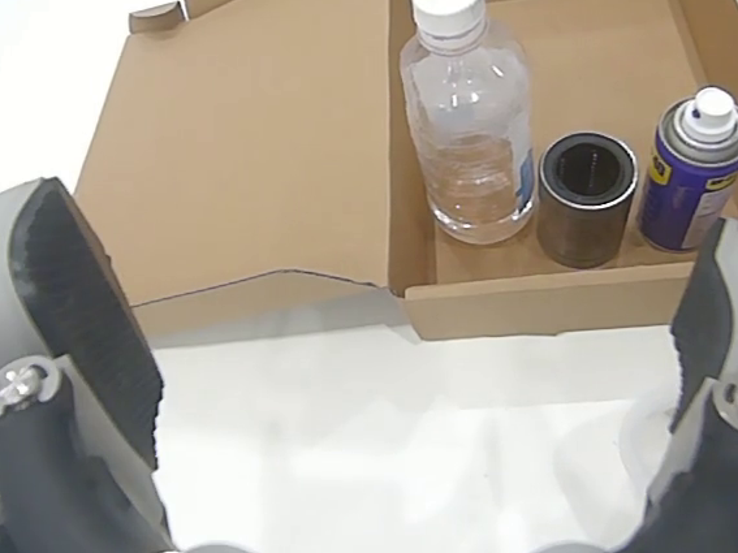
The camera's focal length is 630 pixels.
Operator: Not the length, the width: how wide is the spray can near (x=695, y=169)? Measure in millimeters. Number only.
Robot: 43
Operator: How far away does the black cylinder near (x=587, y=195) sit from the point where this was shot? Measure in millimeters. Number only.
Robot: 318
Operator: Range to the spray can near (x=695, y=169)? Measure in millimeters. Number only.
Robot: 295
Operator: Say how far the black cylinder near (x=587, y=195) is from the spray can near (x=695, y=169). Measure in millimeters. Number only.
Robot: 52
